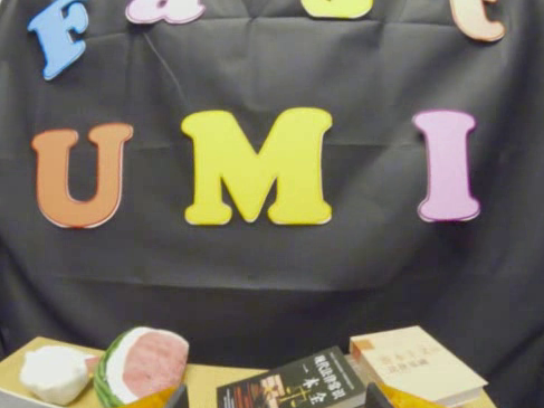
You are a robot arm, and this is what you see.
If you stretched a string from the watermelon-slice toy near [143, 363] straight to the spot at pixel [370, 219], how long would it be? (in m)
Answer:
My estimate is 0.61 metres.
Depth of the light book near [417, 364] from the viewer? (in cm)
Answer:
Close to 51 centimetres.
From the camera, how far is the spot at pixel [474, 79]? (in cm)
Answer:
The camera is 79 centimetres from the spot at pixel [474, 79].
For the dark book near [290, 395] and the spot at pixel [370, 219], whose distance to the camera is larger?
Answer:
That would be the spot at pixel [370, 219].
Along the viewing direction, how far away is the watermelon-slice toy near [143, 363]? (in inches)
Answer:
Around 22 inches.
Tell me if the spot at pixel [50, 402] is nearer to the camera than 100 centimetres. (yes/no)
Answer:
Yes.
